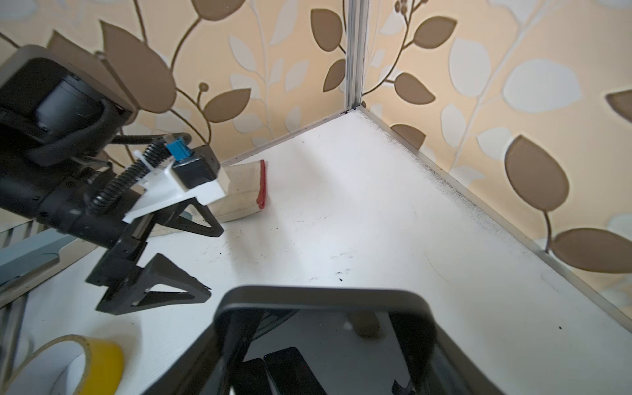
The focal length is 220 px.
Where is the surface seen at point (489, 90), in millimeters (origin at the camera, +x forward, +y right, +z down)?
(337, 259, -148)

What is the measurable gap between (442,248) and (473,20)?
0.32 m

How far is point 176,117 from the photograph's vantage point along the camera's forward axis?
16.93 inches

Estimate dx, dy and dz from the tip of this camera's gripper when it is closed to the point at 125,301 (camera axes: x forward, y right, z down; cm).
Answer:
(10.1, -17.3, 3.8)

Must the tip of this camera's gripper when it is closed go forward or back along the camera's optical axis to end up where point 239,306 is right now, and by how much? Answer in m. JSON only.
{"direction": "back", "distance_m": 0.030}

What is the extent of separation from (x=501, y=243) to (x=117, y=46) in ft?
2.14

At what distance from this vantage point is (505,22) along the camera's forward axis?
0.29 metres

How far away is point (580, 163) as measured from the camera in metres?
0.28

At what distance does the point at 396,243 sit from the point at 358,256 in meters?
0.07

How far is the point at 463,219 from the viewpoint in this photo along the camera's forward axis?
0.37 meters

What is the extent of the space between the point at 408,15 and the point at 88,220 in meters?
0.53

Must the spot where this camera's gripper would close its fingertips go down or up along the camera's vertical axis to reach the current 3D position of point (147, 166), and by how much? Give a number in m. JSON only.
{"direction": "up", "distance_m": 0.074}

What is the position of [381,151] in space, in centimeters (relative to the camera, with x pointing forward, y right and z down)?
(47.8, 13.4, -8.7)

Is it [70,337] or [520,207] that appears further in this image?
[520,207]

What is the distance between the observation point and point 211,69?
412mm

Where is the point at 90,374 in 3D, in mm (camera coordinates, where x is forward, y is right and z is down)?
(244, -254, 185)

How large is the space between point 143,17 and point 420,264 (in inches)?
21.26

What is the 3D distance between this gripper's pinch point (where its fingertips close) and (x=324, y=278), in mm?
245

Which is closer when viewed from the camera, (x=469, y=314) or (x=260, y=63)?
(x=469, y=314)

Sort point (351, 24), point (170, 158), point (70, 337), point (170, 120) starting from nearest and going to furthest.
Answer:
point (170, 158)
point (70, 337)
point (170, 120)
point (351, 24)

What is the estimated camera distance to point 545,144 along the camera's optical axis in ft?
1.00

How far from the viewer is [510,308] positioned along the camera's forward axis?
29.4 centimetres

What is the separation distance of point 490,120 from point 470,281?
23.5 cm

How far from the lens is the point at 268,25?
415 millimetres

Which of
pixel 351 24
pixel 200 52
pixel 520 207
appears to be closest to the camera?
pixel 520 207

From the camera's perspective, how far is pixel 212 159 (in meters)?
0.22

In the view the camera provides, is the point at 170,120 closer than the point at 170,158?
No
